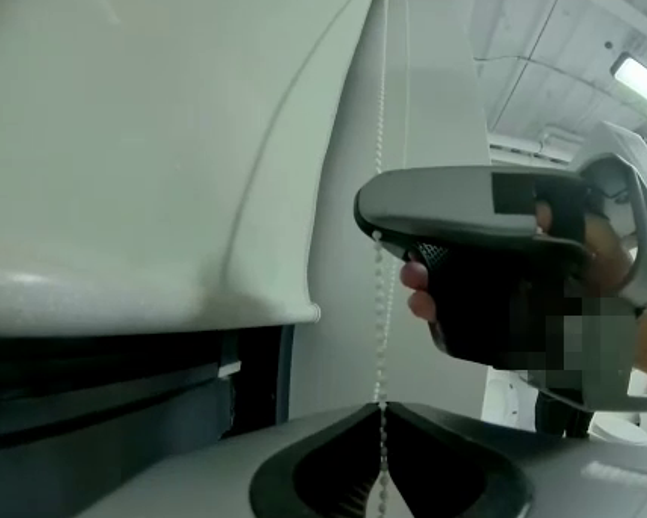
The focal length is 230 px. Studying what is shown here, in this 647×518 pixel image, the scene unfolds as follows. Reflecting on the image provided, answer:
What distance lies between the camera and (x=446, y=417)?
6.7cm

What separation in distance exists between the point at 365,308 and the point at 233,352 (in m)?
0.145

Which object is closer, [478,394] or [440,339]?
[440,339]

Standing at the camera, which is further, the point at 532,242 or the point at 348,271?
the point at 348,271

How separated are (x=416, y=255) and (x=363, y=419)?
90 mm

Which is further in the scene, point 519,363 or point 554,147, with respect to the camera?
point 554,147

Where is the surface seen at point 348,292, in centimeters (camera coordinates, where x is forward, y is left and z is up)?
(25.6, -2.7, -3.7)

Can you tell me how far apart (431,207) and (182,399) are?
0.230 meters

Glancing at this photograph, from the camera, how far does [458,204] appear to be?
0.267 ft

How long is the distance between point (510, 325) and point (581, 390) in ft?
0.180

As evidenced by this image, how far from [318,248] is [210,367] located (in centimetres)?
16.9

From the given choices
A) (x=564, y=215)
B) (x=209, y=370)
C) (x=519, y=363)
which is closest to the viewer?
(x=564, y=215)

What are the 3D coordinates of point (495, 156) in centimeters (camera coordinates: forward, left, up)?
(138.3, -124.0, 84.7)

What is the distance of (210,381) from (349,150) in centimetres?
31.6

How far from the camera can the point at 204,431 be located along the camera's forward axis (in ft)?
0.594

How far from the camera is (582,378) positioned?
0.050m

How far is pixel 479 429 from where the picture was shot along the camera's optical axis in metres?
0.052

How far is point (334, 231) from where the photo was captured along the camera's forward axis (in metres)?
0.278

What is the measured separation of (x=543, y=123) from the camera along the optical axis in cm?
120.9

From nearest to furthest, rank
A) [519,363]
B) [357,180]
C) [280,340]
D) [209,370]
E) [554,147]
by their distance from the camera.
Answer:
[519,363], [209,370], [280,340], [357,180], [554,147]

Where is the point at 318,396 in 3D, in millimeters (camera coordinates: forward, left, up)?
(239, 12, -158)

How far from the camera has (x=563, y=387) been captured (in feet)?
0.200

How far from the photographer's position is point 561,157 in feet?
3.625
